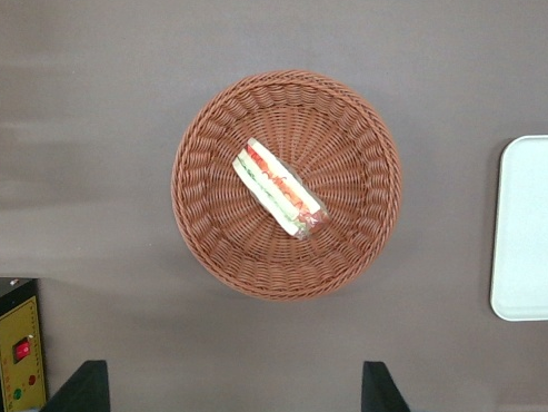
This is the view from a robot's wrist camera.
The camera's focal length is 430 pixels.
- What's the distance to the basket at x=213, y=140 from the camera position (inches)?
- about 22.7 inches
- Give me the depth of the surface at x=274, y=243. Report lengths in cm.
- about 60.4 centimetres
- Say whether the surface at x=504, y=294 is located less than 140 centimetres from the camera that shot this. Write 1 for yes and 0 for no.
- 1
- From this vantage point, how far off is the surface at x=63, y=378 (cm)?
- about 64.5 centimetres
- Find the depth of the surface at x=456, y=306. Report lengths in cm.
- about 62.9 centimetres
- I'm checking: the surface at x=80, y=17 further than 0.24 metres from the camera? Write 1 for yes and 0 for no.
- 1
